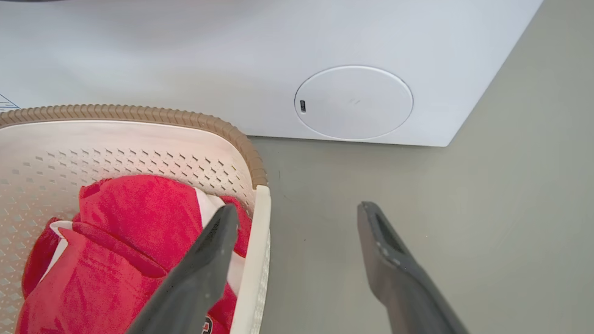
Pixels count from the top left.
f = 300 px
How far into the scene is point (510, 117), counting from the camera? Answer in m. The depth is 0.357 meters.
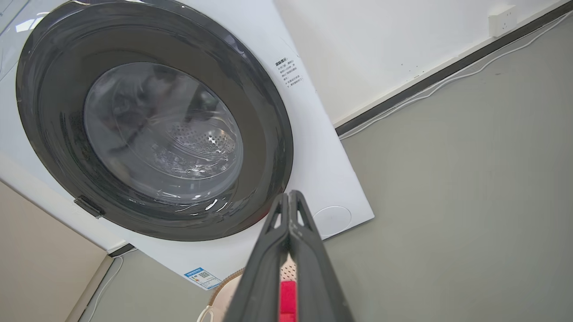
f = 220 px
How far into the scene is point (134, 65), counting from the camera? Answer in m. The depth is 0.354 meters.
